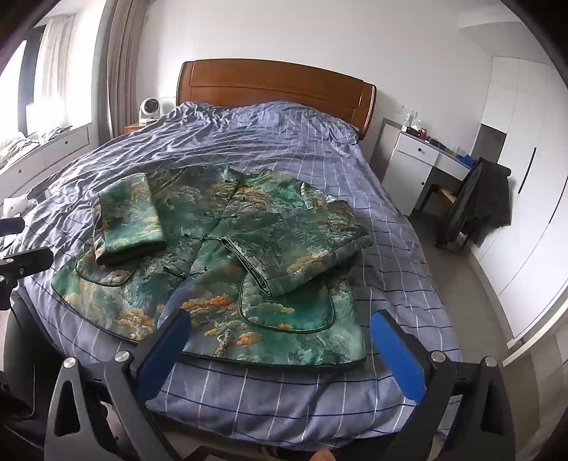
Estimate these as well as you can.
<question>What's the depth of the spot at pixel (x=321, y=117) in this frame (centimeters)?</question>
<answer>~149.5 centimeters</answer>
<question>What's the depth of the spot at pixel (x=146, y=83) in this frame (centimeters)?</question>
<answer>~165.6 centimeters</answer>
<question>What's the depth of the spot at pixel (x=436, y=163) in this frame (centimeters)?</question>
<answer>~146.4 centimeters</answer>
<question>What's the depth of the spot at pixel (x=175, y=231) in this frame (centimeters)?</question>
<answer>~41.5 centimeters</answer>
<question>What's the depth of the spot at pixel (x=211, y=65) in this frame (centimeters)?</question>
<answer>~146.7 centimeters</answer>
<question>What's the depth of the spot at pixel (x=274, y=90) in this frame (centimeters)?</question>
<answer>~158.4 centimeters</answer>
